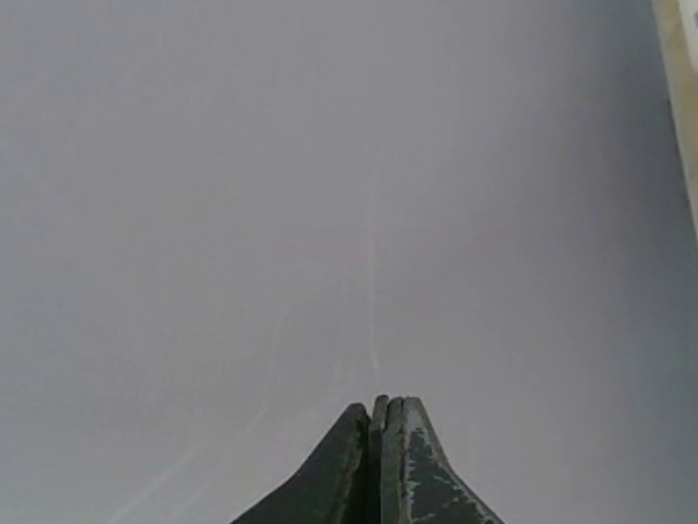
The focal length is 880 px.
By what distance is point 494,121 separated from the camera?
304mm

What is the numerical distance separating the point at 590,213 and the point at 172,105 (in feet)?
0.519

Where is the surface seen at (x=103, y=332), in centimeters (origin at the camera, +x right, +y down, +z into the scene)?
(-5.8, 1.7, 21.8)

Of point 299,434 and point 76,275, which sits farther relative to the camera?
point 299,434

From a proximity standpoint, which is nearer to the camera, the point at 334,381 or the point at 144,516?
the point at 144,516

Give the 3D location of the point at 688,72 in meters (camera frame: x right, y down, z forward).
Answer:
(0.126, -0.070, 0.315)

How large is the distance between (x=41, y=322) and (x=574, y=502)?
178 millimetres

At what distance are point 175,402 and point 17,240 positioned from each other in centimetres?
5.4

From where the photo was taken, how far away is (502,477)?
0.274 meters

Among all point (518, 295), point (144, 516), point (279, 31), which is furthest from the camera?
point (518, 295)

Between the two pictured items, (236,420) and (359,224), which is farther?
(359,224)

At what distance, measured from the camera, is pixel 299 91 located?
0.865 feet

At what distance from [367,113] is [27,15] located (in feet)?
0.329

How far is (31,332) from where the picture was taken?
209 mm

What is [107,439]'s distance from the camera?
213 millimetres

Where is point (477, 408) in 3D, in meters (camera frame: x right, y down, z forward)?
(0.041, 0.046, 0.275)

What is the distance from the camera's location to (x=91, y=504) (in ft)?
0.682

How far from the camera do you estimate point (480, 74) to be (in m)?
0.305

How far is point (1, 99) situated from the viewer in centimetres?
21.6

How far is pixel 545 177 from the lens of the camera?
31.1 cm

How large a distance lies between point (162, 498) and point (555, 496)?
133mm

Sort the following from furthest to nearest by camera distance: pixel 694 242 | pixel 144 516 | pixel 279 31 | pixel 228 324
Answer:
pixel 694 242
pixel 279 31
pixel 228 324
pixel 144 516

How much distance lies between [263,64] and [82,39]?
0.167ft
